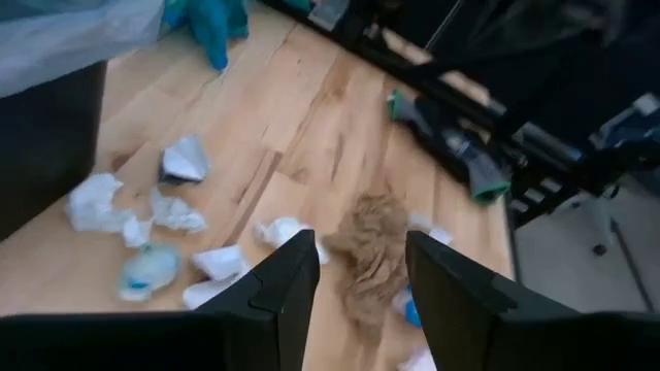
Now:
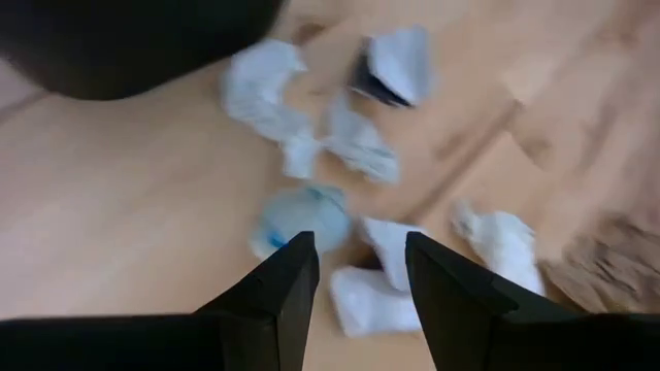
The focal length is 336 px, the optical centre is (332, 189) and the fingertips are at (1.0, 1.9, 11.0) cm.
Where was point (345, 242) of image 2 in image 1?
[185, 272]
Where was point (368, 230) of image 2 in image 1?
[197, 260]
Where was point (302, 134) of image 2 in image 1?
[132, 221]
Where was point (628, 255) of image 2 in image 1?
[370, 212]
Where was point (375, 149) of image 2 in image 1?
[183, 212]
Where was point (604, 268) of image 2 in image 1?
[359, 225]
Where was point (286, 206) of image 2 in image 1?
[132, 262]
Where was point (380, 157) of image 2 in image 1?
[186, 215]
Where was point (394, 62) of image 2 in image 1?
[183, 159]
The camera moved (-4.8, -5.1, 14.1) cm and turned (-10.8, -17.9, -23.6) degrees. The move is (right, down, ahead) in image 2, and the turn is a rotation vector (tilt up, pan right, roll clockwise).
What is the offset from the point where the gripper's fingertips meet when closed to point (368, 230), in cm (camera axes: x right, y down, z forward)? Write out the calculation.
In image 1: (197, 260)
Lens distortion: small
With the camera's turn undone = (197, 260) rotated by (10.8, 17.9, 23.6) degrees = (304, 160)
Shift in y = 160 - 230 = -70 px
Pixels from centre = 160 - 189 = -29 px
Depth = (focal length * move down - pixels from centre * move ahead) / shift = (336 * (-5.1) - (-29) * 14.1) / (-70) = (-1713.6 - (-408.9)) / (-70) = -1304.7 / (-70) = 18.6 cm
Right of the camera = (x - centre x) * depth / focal length = (368 - 332) * 18.6 / 336 = 2.0 cm
Down from the camera = (y - centre y) * depth / focal length = (230 - 189) * 18.6 / 336 = 2.3 cm
From the fingertips = (right, down, depth) - fingertips = (2.0, 2.3, 18.6) - (1.0, 1.9, 11.0) = (1.0, 0.4, 7.6) cm
Between the fingers? no
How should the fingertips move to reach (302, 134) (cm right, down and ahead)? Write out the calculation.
In image 1: (132, 221)
Lens distortion: small, but the point shifts too little to triangulate reliably
Depth by eye: about 16.5 cm
Right of the camera = (x - centre x) * depth / focal length = (302 - 332) * 16.5 / 336 = -1.5 cm
Down from the camera = (y - centre y) * depth / focal length = (134 - 189) * 16.5 / 336 = -2.7 cm
From the fingertips = (right, down, depth) - fingertips = (-1.5, -2.7, 16.5) - (1.0, 1.9, 11.0) = (-2.5, -4.6, 5.5) cm
Between the fingers? no
